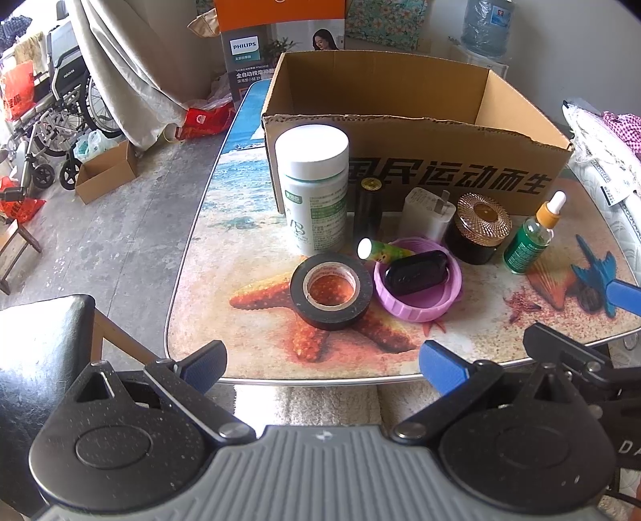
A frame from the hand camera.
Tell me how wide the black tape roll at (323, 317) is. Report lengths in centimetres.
7.2 centimetres
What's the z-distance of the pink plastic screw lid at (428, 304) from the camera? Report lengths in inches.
10.1 inches
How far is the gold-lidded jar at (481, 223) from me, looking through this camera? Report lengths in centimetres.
25.7 centimetres
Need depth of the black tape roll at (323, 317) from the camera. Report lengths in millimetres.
247 millimetres
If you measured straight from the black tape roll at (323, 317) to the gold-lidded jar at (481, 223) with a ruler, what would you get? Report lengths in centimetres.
17.2 centimetres
